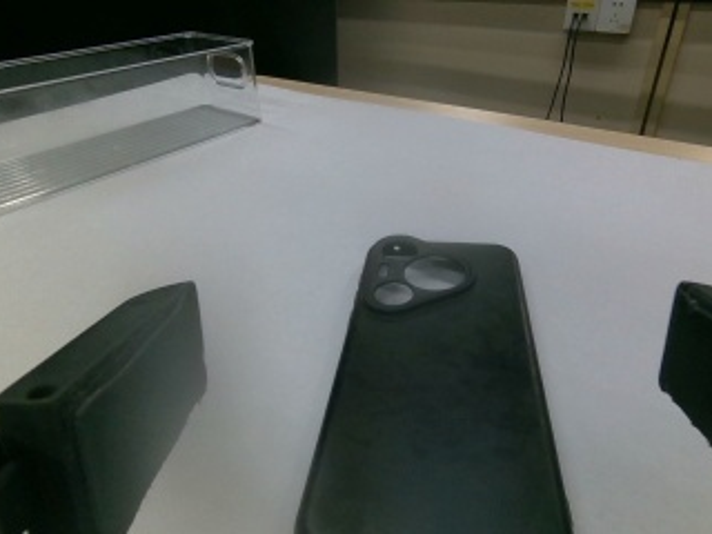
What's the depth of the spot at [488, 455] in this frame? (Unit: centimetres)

approximately 15.0 centimetres

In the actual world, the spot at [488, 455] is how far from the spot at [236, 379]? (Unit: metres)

approximately 0.103 metres

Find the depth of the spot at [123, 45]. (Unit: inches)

approximately 17.6 inches

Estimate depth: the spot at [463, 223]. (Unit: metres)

approximately 0.292 metres

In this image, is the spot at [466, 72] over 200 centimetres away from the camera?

no

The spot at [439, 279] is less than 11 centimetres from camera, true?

no

